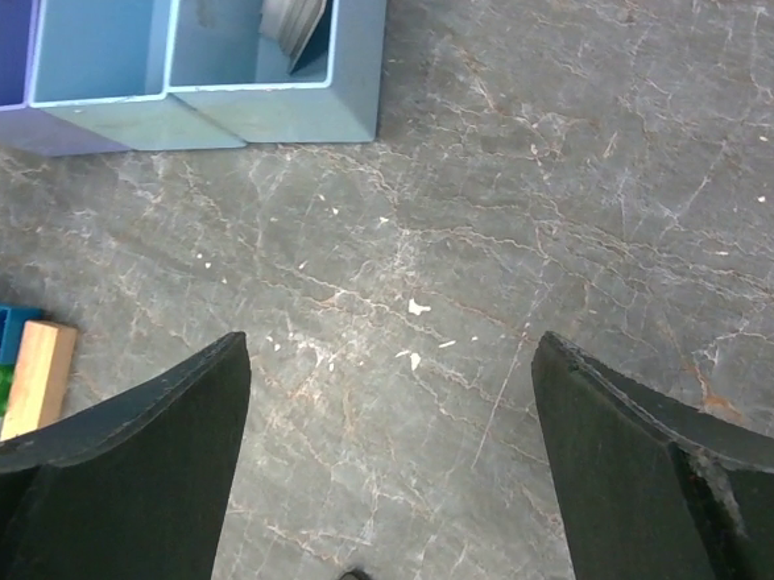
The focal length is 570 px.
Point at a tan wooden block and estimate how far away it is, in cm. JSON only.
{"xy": [44, 361], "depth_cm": 31.3}
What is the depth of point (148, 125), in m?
0.275
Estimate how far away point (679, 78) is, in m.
0.251
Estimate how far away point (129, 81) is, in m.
0.319
